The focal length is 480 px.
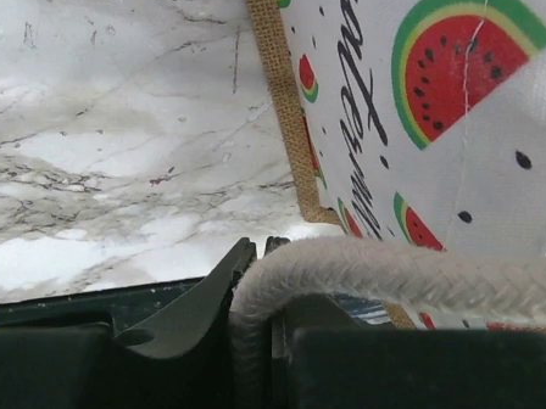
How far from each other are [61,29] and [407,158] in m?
0.137

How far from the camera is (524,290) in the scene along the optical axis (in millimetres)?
62

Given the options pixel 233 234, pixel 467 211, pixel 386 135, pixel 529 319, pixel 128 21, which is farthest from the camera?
pixel 233 234

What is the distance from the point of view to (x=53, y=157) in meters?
0.211

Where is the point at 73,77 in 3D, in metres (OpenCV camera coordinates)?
(-0.080, -0.052, 0.192)

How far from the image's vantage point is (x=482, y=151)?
0.335ft

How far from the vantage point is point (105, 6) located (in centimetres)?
18.0

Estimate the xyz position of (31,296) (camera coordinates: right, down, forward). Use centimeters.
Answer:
(-12.8, 4.8, 25.6)

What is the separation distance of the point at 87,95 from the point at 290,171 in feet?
0.373

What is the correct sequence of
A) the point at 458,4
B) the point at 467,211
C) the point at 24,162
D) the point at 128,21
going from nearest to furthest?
1. the point at 458,4
2. the point at 467,211
3. the point at 128,21
4. the point at 24,162

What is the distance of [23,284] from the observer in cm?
25.0

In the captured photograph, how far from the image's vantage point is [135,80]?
0.666ft

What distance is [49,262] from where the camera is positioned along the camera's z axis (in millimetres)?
247

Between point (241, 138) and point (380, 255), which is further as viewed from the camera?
point (241, 138)

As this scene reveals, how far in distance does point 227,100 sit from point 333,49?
7.9 centimetres

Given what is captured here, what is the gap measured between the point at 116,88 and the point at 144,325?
0.479 feet

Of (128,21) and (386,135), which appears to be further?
(128,21)

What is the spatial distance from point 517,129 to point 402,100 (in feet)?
0.128

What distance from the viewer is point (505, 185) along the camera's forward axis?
0.328 feet

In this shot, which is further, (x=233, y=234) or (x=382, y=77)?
(x=233, y=234)

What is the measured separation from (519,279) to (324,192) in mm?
207

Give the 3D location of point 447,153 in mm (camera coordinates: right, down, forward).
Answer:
(42, -12, 114)

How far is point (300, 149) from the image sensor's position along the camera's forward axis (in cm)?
24.7
